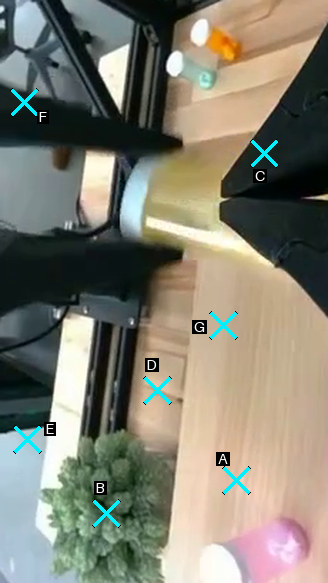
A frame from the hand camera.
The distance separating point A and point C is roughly 27 centimeters.
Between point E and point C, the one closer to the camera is point C.
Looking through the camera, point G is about 32 centimeters away.
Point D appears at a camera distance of 58 centimeters.
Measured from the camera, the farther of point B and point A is point B.
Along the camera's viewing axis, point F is 12 centimeters out.
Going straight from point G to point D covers 28 centimeters.
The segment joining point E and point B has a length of 215 centimeters.
